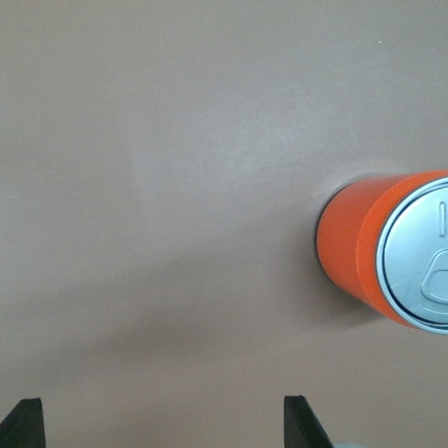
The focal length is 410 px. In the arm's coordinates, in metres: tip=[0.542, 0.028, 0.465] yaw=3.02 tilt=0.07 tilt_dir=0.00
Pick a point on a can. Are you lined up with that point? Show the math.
Can: pixel (426, 247)
Spot straight below the gripper: (201, 255)
Offset right in the image ≈ 0.235 m
Offset up in the image ≈ 0.032 m
Image right, in the arm's axes = (cos(yaw), sin(yaw)) = (cos(3.02), sin(3.02)) = (-0.993, 0.121)
Image up, in the arm's axes = (-sin(yaw), cos(yaw)) = (-0.121, -0.993)
Move = offset right × image right + offset up × image up = 0.235 × (-0.993, 0.121) + 0.032 × (-0.121, -0.993) = (-0.237, -0.003) m
Goal = tip + move = (0.542, 0.028) + (-0.237, -0.003) = (0.305, 0.025) m
Length of the move = √((-0.237)² + (-0.003)²) = 0.237 m
Lined up (within 0.02 m)? 0.237 ≥ 0.02, so no
